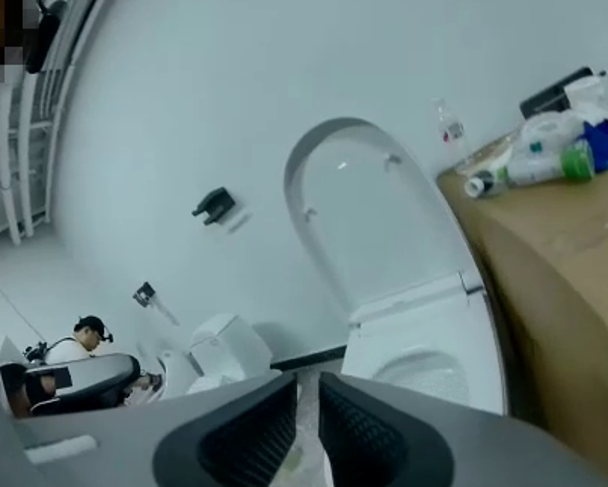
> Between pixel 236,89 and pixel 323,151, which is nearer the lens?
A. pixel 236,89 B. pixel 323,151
B
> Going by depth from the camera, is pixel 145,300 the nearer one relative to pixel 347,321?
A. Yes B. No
B
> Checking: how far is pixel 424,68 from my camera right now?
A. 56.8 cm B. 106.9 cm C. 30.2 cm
A
